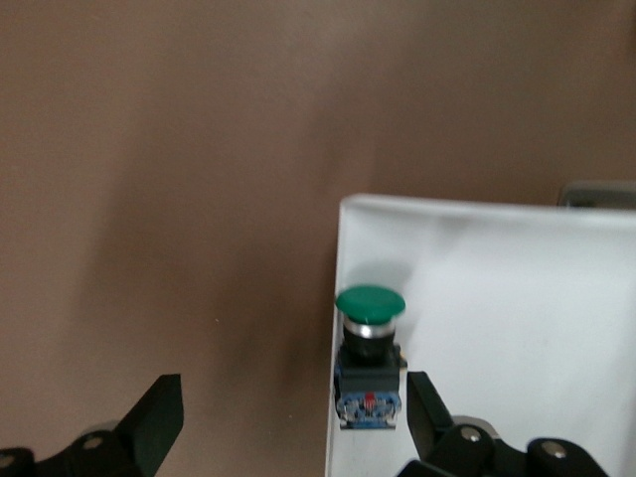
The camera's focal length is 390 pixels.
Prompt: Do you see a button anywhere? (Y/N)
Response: Y.

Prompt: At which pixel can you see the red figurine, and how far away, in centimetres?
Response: I can't spot any red figurine.

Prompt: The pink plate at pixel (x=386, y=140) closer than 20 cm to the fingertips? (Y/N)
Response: This image doesn't seem to have a pink plate in it.

